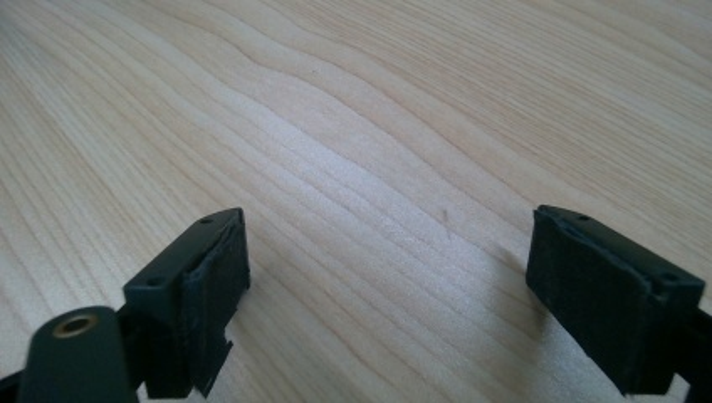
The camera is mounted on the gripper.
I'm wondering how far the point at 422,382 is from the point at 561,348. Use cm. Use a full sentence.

Taking depth into account, the point at 561,348 and the point at 422,382 are 3.8 cm apart.

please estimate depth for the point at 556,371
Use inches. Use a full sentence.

The depth of the point at 556,371 is 3.6 in.

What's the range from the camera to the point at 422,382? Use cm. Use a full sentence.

Relative to the camera, the point at 422,382 sits at a depth of 9.0 cm.

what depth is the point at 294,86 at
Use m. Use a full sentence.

The estimated depth of the point at 294,86 from the camera is 0.139 m.

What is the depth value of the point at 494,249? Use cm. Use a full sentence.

Relative to the camera, the point at 494,249 sits at a depth of 10.8 cm.

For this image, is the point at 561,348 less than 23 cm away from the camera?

yes

